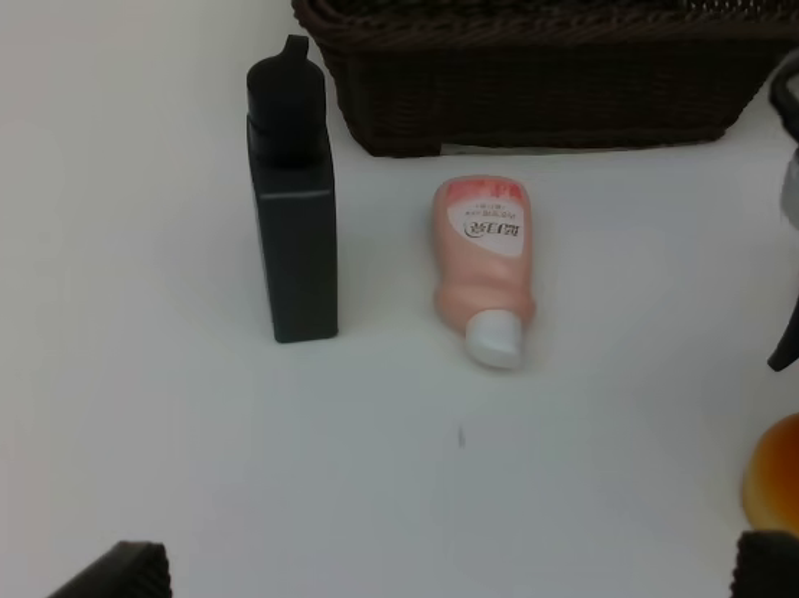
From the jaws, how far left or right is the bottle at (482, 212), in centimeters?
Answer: 2.8 cm right
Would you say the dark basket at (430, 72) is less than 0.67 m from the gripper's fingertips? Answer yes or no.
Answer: Yes
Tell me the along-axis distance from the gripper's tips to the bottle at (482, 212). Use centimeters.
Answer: Approximately 35.7 cm
